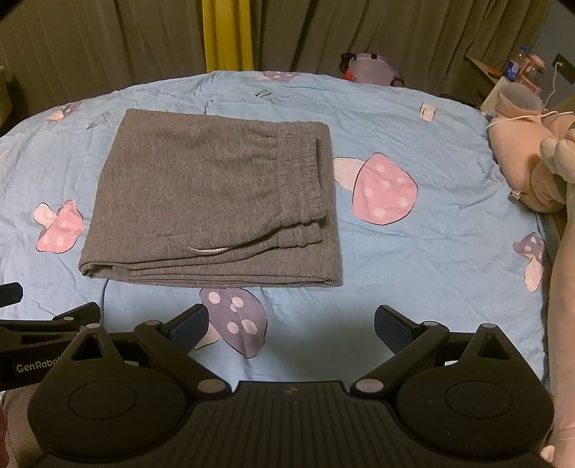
Seen from the camera, the surface at (x=406, y=301) lies at a depth of 329 millimetres.
Seen from the camera, the surface at (x=223, y=50) lies at a depth of 1026 millimetres.
Seen from the camera, the surface at (x=399, y=189) lies at a depth of 411 millimetres.
Seen from the camera, the surface at (x=151, y=161) lies at a depth of 345 millimetres.
Seen from the camera, the surface at (x=293, y=304) lies at a depth of 322 millimetres.
Seen from the camera, the surface at (x=280, y=340) lies at a depth of 300 millimetres.
Taking depth into account, the surface at (x=401, y=247) and the surface at (x=399, y=189) are 105 millimetres apart.
The distance from the camera to the surface at (x=401, y=247) is 366 millimetres.
